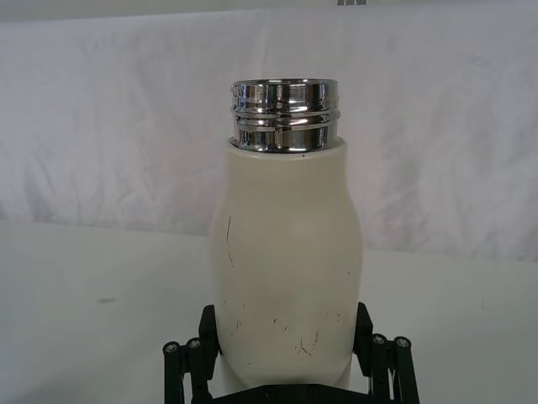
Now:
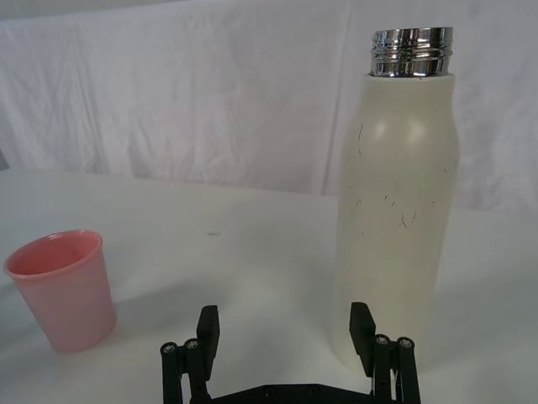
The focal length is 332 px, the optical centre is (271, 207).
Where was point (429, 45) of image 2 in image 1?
[305, 107]
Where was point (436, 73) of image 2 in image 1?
[320, 146]
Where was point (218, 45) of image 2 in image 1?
[124, 70]
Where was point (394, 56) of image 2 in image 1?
[261, 123]
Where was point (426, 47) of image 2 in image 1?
[302, 111]
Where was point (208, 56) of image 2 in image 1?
[114, 83]
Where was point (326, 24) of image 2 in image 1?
[243, 54]
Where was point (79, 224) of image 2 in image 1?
out of view
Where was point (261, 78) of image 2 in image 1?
[175, 109]
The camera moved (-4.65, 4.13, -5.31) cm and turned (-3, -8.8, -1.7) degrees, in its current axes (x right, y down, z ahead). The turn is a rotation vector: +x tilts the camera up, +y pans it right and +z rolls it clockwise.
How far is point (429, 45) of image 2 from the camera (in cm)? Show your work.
In image 1: (305, 107)
Lens distortion: small
Corrected for the turn = (305, 107) rotated by (3, 8.8, 1.7) degrees = (362, 86)
Disparity in x = 362 − 429 = -67 px
Pixels from centre = 362 − 271 = 91 px
Depth = (focal length × move right − pixels from centre × move ahead) ÷ disparity = (332 × (-4.65) − 91 × (-5.31)) ÷ (-67) = (-1543.8 − (-483.21)) ÷ (-67) = -1060.59 ÷ (-67) = 15.8 cm
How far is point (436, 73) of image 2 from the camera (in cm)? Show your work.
In image 1: (320, 146)
Lens distortion: small
Corrected for the turn = (320, 146) rotated by (3, 8.8, 1.7) degrees = (377, 128)
Disparity in x = 377 − 436 = -59 px
Pixels from centre = 377 − 271 = 106 px
Depth = (focal length × move right − pixels from centre × move ahead) ÷ disparity = (332 × (-4.65) − 106 × (-5.31)) ÷ (-59) = (-1543.8 − (-562.86)) ÷ (-59) = -980.94 ÷ (-59) = 16.6 cm
